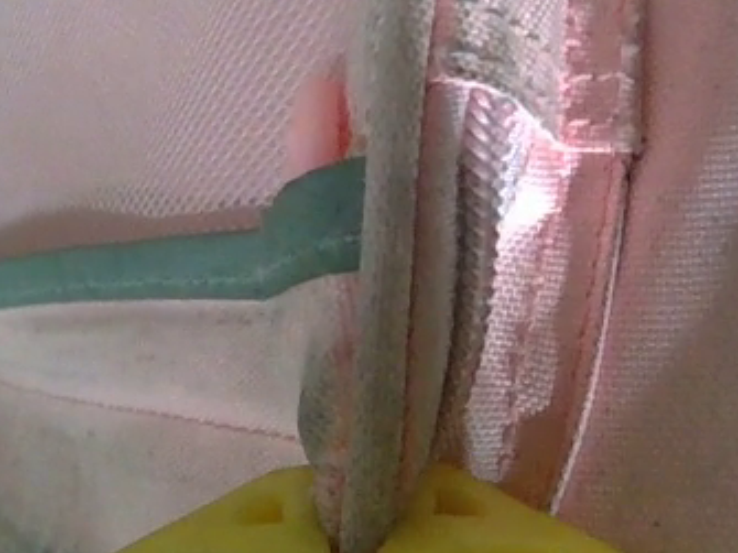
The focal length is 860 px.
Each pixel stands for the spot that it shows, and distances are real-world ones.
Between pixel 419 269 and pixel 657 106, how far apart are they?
0.038 meters

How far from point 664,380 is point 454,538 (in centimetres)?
3.5

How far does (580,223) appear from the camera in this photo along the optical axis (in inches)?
3.87

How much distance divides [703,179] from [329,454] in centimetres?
5.1

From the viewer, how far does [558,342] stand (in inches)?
3.93

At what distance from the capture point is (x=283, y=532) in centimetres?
7.9

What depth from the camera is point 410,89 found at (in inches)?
2.97

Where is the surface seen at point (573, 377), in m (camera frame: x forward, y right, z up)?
(0.102, 0.024, -0.011)

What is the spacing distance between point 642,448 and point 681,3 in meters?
0.050

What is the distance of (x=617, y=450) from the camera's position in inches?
3.99

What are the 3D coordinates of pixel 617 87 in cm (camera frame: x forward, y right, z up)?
(9.6, 2.8, 2.1)

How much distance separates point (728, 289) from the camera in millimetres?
94

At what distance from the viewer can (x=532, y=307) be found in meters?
0.097

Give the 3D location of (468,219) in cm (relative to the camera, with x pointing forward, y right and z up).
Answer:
(7.9, 0.9, 0.5)

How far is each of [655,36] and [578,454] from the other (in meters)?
0.049

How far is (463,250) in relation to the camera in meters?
0.080

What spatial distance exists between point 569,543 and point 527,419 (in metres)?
0.025

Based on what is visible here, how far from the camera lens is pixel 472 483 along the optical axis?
8.6cm
